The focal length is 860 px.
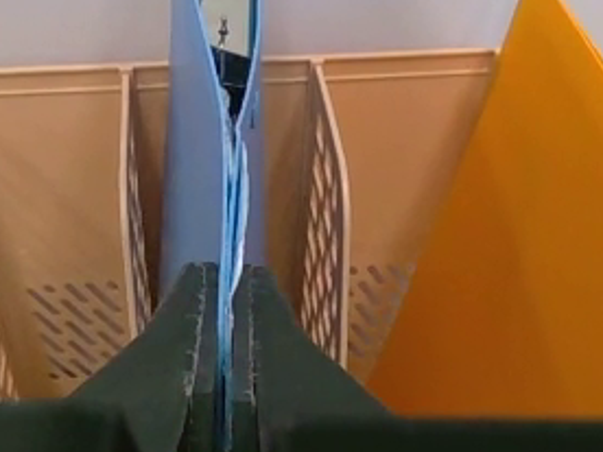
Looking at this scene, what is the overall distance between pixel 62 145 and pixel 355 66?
0.432ft

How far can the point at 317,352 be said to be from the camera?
10.4 cm

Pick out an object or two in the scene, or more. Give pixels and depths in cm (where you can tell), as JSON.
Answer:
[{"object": "rack", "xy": [16, 191], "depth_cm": 38.4}, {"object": "blue folder", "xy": [193, 57]}]

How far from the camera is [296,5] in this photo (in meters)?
0.379

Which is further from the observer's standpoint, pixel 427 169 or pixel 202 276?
pixel 427 169

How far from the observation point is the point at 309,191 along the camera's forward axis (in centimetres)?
38.7

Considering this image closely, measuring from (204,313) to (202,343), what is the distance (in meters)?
0.013

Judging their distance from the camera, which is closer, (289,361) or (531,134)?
(289,361)

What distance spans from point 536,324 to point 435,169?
10.8 cm

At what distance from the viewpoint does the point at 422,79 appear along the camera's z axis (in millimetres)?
369

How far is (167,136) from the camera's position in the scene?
12.98 inches

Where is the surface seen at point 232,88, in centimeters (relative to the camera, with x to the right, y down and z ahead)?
(-1.2, -2.5, 15.1)

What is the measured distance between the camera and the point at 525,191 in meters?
0.334

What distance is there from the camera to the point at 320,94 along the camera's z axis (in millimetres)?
342

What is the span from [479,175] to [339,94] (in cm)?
7.0

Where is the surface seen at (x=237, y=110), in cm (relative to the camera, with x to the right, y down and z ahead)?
(-1.2, -2.1, 15.0)

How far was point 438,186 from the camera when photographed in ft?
1.352
